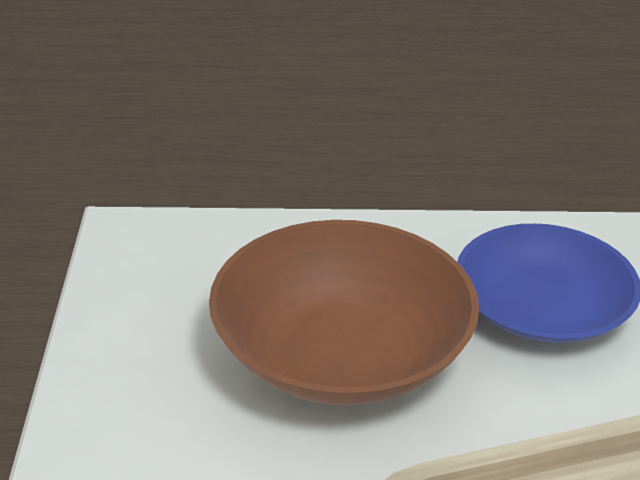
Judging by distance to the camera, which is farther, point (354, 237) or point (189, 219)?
point (189, 219)

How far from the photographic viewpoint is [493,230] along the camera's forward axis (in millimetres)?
543

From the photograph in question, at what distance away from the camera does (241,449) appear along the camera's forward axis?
0.45 meters

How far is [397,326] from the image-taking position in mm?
506

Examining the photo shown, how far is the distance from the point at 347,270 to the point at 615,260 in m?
0.12

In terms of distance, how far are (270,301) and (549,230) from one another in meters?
0.14

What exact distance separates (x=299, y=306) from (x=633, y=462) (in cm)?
15.9

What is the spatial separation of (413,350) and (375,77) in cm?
154.3

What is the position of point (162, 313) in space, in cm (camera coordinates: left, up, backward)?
(7.2, -3.3, -51.6)

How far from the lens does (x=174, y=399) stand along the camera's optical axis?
47.3 centimetres

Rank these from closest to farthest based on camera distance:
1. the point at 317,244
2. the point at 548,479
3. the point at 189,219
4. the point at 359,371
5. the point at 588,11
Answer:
the point at 548,479 → the point at 359,371 → the point at 317,244 → the point at 189,219 → the point at 588,11

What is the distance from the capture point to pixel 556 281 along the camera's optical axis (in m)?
0.53

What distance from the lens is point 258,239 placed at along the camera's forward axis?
0.51m

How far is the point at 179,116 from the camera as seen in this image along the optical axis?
74.01 inches

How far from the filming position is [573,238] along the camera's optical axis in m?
0.54

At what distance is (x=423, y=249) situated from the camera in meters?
0.51

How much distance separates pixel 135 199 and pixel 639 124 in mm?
836

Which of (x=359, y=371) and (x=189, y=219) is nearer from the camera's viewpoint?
(x=359, y=371)

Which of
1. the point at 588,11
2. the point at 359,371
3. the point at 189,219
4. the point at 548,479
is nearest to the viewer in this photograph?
the point at 548,479

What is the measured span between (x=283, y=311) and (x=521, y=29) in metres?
1.75

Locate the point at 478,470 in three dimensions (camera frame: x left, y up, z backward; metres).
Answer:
(-0.060, -0.087, -0.428)

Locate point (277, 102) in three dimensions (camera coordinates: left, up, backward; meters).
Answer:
(0.072, 0.232, -1.922)

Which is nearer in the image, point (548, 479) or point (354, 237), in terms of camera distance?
point (548, 479)
